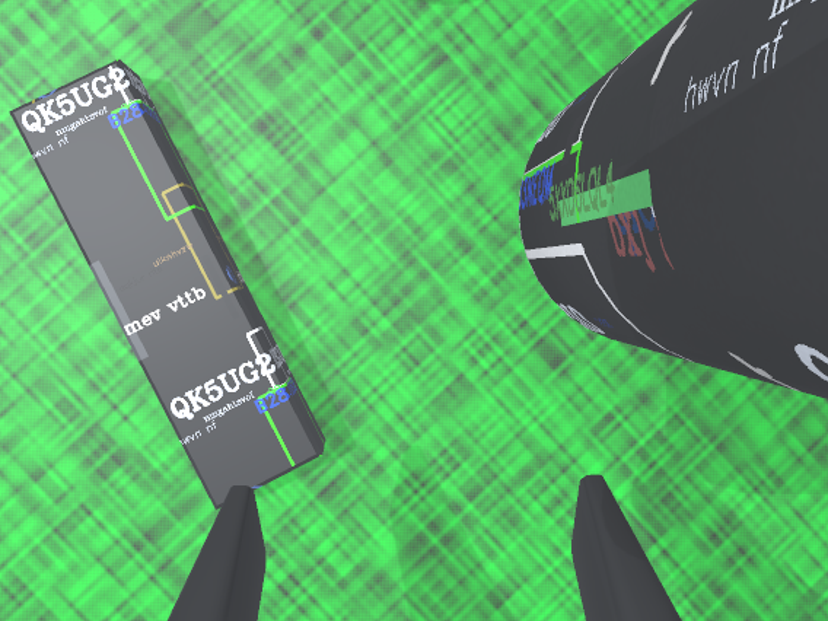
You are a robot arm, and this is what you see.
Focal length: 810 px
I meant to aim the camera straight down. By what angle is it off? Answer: 4°
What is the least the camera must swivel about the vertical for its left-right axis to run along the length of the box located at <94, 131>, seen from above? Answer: 63°
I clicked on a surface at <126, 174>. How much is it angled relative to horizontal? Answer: 0°
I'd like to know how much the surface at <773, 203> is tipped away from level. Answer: 90°
